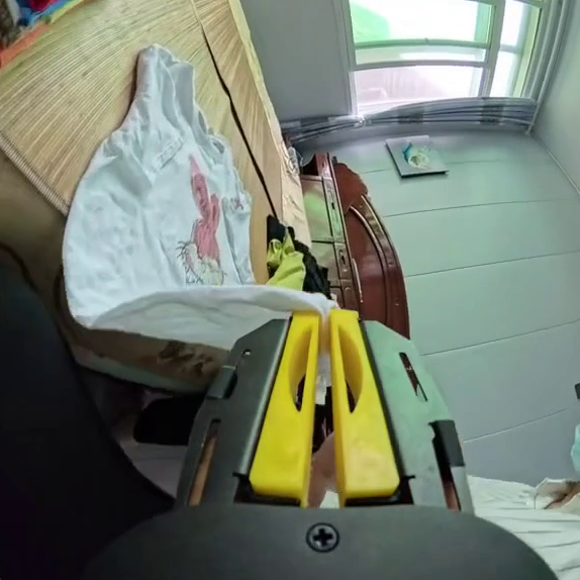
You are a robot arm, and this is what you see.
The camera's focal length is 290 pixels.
1. Distance from the point at (486,271) to the point at (424,296) (m)?
0.62
2. Need depth of the point at (486,271) from the camera. In m, please.
2.03
3. camera to the point at (516,261) distance pls
In m, please.
1.99
4. The point at (122,174) — depth (m)?
0.38
